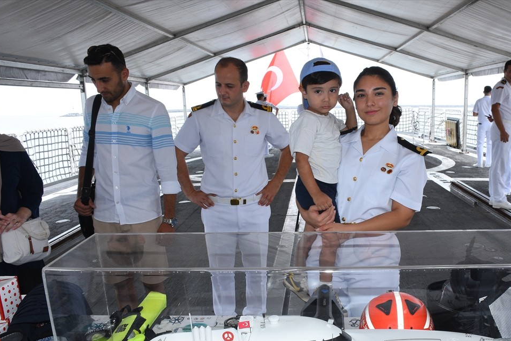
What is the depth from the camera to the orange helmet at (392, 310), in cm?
139.4
